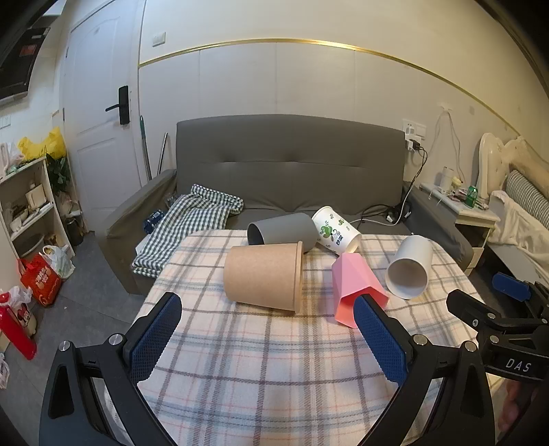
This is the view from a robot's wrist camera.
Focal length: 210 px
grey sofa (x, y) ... (x=291, y=171)
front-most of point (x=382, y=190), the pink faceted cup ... The pink faceted cup
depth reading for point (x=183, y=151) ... 92.8 cm
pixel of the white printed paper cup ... (x=334, y=233)
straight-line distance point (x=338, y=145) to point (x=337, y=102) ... 24.5 cm
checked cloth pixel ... (x=185, y=226)
